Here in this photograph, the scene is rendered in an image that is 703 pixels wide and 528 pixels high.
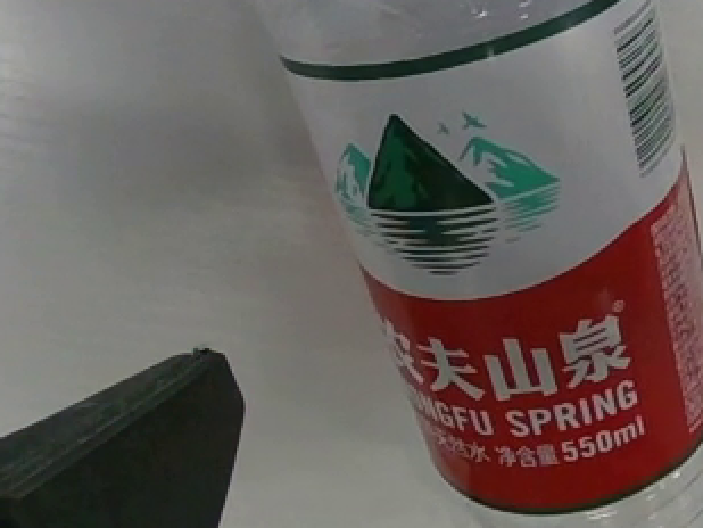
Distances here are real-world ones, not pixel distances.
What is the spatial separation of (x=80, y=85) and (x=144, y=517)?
9.7 cm

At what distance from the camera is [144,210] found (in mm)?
207

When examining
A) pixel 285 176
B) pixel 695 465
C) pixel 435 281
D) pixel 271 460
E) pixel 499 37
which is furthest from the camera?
pixel 271 460

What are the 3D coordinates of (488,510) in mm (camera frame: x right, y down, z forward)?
(27, 48, 189)

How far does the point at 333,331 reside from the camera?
8.91 inches

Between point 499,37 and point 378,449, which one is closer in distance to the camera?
point 499,37

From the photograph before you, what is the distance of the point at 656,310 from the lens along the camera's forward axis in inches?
6.43

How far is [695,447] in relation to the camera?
0.595 ft

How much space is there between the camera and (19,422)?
0.22 meters

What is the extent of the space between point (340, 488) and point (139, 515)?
0.13 m

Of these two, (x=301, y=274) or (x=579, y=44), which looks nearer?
(x=579, y=44)

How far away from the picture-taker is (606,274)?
15.6 centimetres

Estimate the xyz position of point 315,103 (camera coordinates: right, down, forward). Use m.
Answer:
(-0.005, -0.025, 0.157)

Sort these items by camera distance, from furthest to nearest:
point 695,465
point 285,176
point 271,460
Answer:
point 271,460 → point 285,176 → point 695,465

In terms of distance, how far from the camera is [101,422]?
0.12 metres

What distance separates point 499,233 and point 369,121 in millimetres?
26

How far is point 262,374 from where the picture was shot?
22.9cm

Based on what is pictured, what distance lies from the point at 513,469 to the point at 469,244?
49 mm

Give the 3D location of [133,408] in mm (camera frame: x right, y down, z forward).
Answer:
(-25, 17, 124)

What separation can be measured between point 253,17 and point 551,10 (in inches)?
2.88

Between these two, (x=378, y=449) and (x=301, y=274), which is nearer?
(x=301, y=274)

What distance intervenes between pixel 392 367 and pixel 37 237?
80 mm

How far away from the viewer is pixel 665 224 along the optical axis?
0.16m
